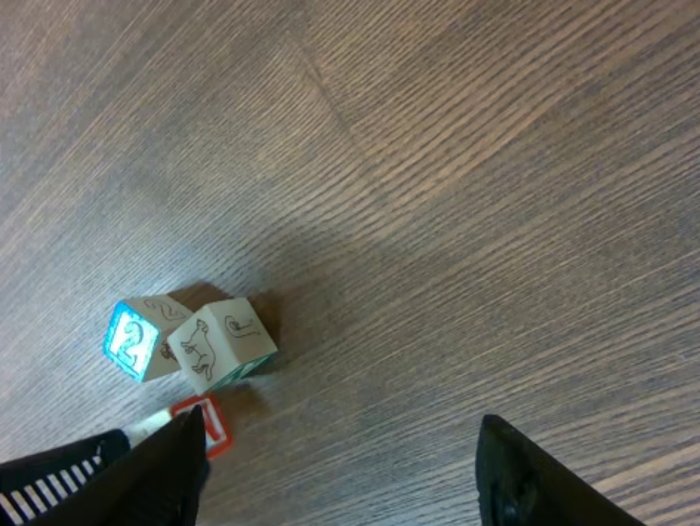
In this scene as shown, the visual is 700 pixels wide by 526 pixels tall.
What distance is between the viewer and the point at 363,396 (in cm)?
20.6

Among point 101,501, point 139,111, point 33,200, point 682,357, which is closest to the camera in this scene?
point 101,501

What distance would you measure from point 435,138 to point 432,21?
46mm

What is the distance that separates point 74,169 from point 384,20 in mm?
194

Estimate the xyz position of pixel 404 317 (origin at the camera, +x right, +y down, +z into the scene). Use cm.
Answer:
(2.2, 2.2, 19.8)

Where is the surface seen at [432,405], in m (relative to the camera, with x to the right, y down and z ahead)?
(0.033, 0.057, 0.194)

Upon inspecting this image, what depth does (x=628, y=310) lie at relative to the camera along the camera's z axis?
16.6cm

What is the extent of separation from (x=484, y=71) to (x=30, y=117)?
0.267m

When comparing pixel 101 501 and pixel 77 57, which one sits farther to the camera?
pixel 77 57

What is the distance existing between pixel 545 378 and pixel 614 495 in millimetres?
46

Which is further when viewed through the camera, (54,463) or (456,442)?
(54,463)

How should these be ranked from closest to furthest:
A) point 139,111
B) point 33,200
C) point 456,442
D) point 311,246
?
point 456,442 < point 311,246 < point 139,111 < point 33,200

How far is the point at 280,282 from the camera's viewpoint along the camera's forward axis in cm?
22.0

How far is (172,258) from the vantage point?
0.804 feet

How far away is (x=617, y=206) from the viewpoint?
166 millimetres

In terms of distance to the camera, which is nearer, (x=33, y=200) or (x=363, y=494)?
(x=363, y=494)

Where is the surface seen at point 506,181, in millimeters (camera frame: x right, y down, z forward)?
(58, -30, 180)

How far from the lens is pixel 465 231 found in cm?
18.6

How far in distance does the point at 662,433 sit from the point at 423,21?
0.173 metres

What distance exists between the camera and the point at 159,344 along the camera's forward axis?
21.5 cm

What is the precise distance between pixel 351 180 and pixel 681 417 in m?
0.147

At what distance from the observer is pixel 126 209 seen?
0.257 m

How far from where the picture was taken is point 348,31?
0.663ft
